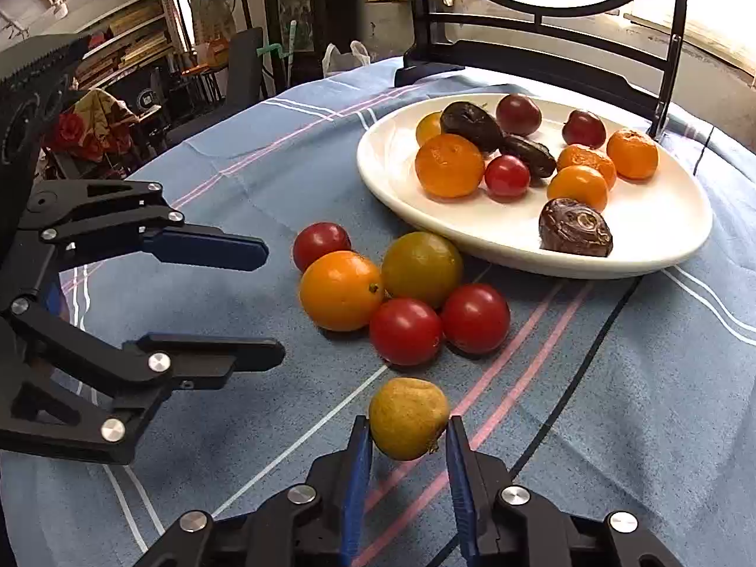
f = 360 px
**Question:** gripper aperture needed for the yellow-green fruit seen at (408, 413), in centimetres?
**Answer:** Around 2.5cm, I'd say.

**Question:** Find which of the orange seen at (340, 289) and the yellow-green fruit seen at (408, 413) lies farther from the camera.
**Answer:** That's the orange.

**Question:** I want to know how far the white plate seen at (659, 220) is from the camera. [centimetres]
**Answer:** Close to 20.1cm.

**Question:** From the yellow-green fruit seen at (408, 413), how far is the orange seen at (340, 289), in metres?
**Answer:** Roughly 0.066m.

